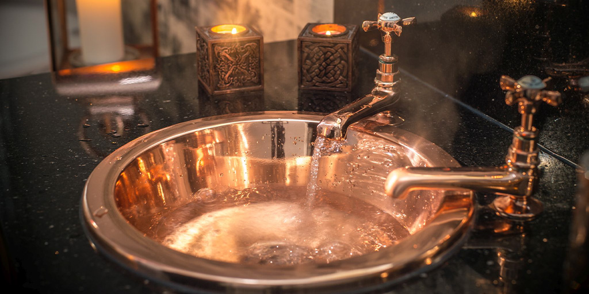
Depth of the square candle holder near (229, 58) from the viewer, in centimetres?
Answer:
about 97.7 cm
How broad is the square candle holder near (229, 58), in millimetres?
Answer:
about 83 mm
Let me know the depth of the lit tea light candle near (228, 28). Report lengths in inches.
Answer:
about 40.1 in
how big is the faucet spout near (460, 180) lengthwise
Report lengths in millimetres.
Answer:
about 115 mm
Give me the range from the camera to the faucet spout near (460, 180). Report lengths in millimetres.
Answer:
about 726 mm
